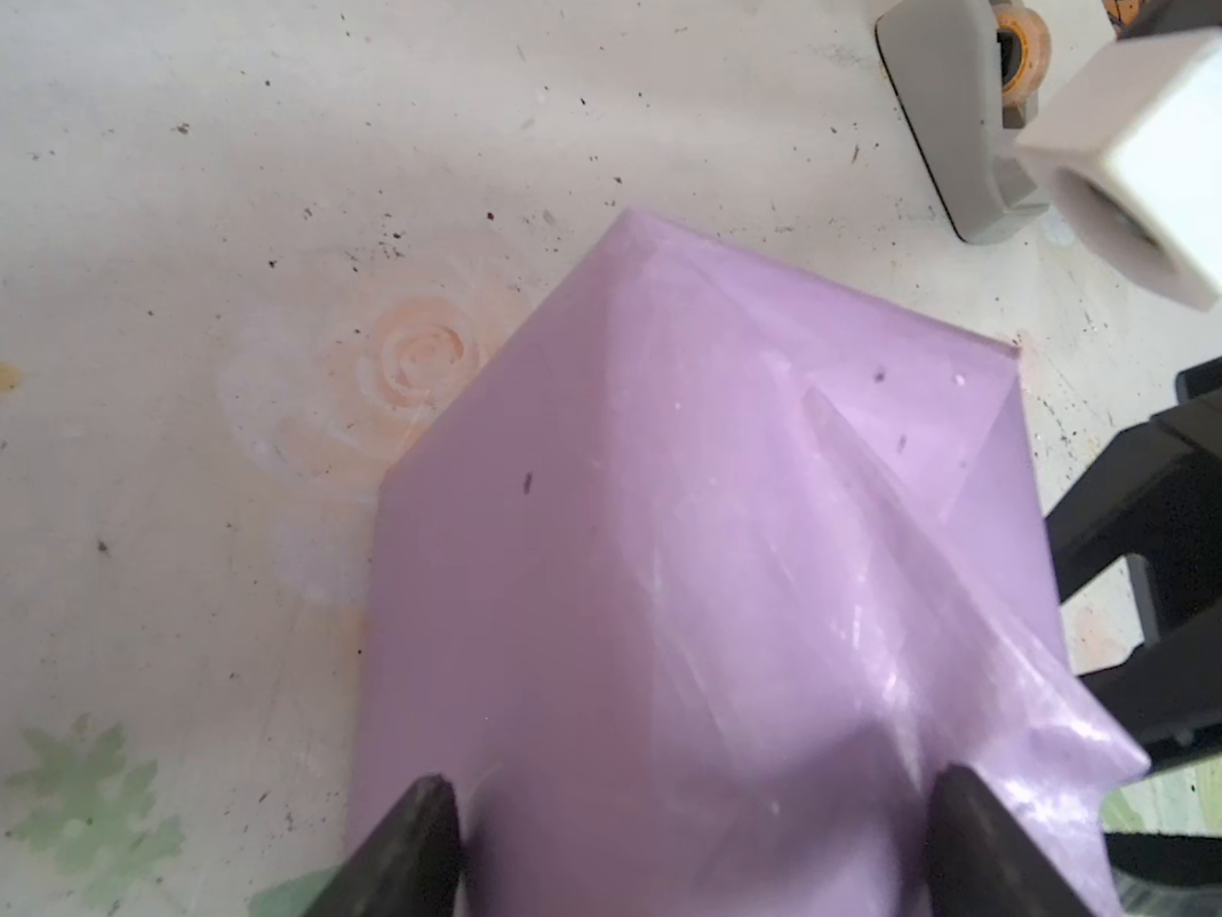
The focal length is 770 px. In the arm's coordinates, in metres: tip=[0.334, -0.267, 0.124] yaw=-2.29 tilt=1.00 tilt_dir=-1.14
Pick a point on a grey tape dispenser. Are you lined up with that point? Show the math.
Grey tape dispenser: at (956, 102)
Spot straight below the gripper: (690, 826)
Error right in the image ≈ 0.203 m
Error up in the image ≈ 0.266 m
Image right, in the arm's axes = (cos(yaw), sin(yaw)) = (cos(-2.29), sin(-2.29)) = (-0.659, -0.752)
Image up, in the arm's axes = (-sin(yaw), cos(yaw)) = (0.752, -0.659)
Move = error right * image right + error up * image up = 0.203 * (-0.659, -0.752) + 0.266 * (0.752, -0.659) = (0.066, -0.328) m
Target = tip + move = (0.334, -0.267) + (0.066, -0.328) = (0.400, -0.595) m
Distance to move = sqrt(0.066^2 + (-0.328)^2) = 0.335 m
Lined up (within 0.02 m)? 0.335 >= 0.02, so no
